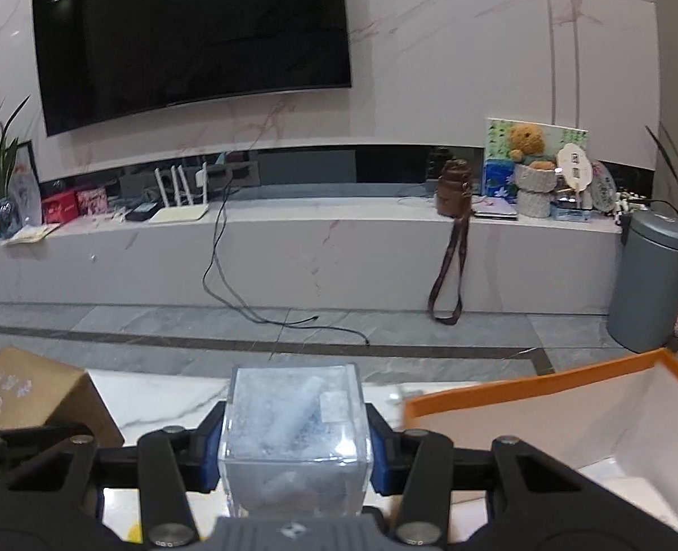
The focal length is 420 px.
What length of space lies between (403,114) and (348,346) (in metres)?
0.76

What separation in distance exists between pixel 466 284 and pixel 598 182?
2.060ft

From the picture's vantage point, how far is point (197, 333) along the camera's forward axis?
123.6cm

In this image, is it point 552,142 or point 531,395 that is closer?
point 531,395

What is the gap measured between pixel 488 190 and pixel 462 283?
359 millimetres

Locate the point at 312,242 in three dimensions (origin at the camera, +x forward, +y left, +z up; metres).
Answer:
(1.247, 0.077, 0.098)

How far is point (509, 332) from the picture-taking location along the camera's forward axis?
3.870 ft

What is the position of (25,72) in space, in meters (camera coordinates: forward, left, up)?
(1.286, 1.300, 0.925)

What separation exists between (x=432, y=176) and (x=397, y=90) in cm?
31.9

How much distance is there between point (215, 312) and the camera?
4.428 feet

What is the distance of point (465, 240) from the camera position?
3.926 feet

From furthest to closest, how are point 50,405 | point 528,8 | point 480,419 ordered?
point 528,8 → point 480,419 → point 50,405

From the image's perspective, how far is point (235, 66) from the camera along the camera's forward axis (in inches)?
46.59

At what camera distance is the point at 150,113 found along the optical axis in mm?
1361

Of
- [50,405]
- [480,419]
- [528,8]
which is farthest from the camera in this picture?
[528,8]

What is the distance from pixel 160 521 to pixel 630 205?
60.35 inches

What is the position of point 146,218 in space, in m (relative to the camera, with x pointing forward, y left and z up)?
(1.345, 0.656, 0.206)

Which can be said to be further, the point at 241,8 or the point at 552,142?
the point at 552,142

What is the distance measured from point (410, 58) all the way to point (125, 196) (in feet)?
3.84

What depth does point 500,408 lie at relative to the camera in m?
0.22

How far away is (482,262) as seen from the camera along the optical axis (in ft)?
3.99

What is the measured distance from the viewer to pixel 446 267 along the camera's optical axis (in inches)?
48.27
